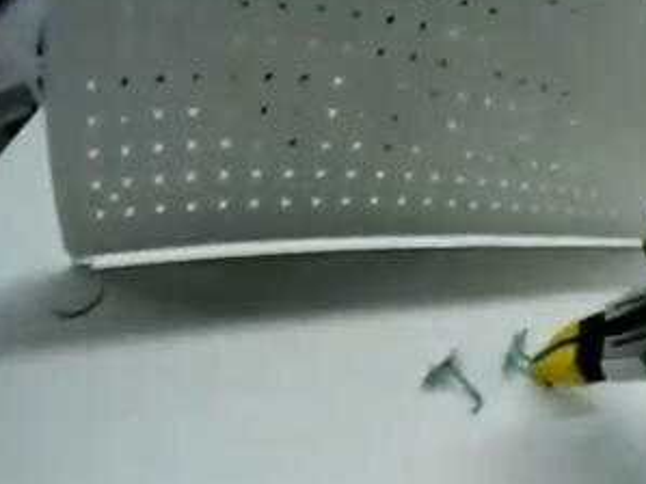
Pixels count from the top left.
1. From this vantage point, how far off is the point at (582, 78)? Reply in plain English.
I'd estimate 35.8 centimeters.
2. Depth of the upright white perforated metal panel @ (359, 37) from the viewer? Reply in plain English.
Around 31.0 centimeters.
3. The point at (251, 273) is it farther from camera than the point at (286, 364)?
yes
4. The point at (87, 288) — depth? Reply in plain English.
Close to 34.6 centimeters.
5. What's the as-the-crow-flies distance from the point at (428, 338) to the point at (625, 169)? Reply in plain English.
Estimated: 31.8 centimeters.
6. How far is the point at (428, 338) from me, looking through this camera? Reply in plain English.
Close to 33.7 centimeters.
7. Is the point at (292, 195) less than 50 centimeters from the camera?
yes
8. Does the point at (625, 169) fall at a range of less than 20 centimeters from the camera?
no
